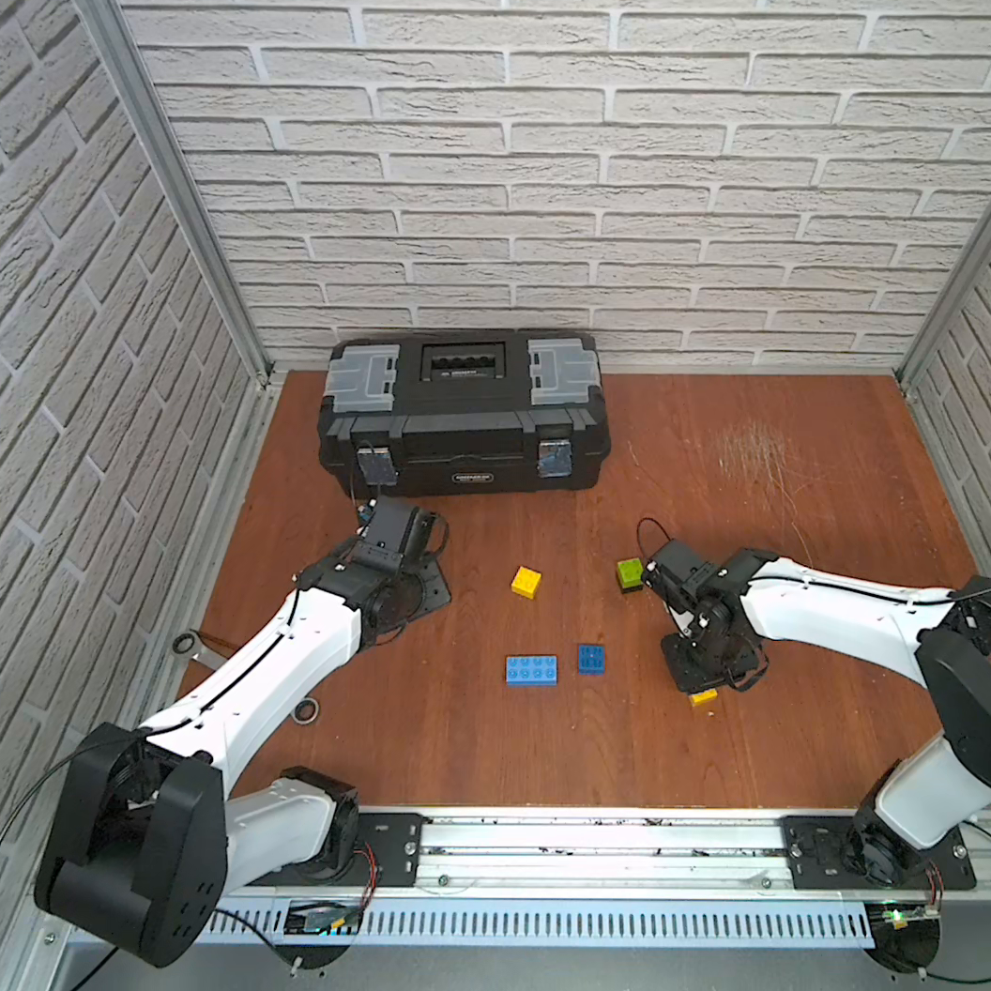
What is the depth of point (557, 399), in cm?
95.3
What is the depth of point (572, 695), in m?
0.866
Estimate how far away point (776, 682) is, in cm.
88.0
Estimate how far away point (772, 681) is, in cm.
88.0
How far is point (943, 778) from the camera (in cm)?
55.6
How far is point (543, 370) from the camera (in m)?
0.989
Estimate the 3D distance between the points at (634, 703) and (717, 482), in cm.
37.7
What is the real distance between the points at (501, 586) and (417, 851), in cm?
32.9
